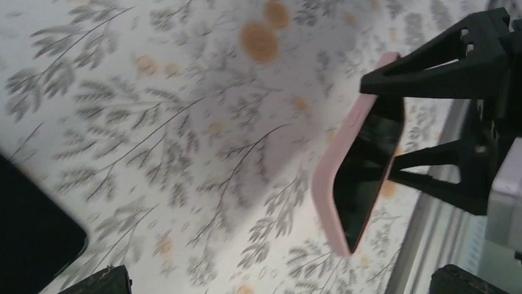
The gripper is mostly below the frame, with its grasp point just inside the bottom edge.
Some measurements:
Question: Measured only along the gripper's pointing direction, how far away from the fingertips is the pink phone case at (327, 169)? A rough figure will do.
Answer: 9 cm.

Question: is the pink phone case more right than the gripper fingers
Answer: Yep.

